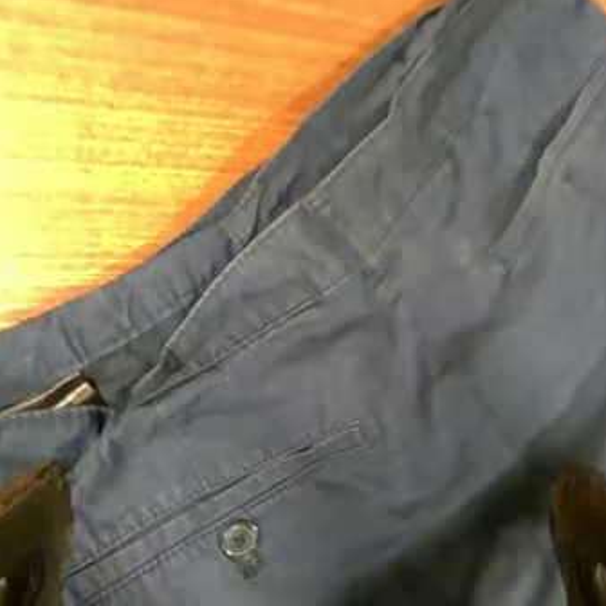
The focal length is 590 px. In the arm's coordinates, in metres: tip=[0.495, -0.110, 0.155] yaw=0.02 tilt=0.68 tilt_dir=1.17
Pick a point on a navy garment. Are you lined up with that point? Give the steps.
Navy garment: pixel (514, 284)
Where the gripper would land if lowered straight down: (195, 417)
Error right in the picture: about 0.150 m
Error up in the picture: about 0.063 m
Picture right, in the arm's axes = (cos(yaw), sin(yaw)) = (cos(0.02), sin(0.02)) = (1.000, 0.020)
Picture up, in the arm's axes = (-sin(yaw), cos(yaw)) = (-0.020, 1.000)
Move = error right * picture right + error up * picture up = 0.150 * (1.000, 0.020) + 0.063 * (-0.020, 1.000) = (0.149, 0.066) m
New position = tip + move = (0.495, -0.110) + (0.149, 0.066) = (0.644, -0.044) m
Distance to move = sqrt(0.149^2 + 0.066^2) = 0.163 m
Lined up (within 0.02 m)? 0.163 >= 0.02, so no
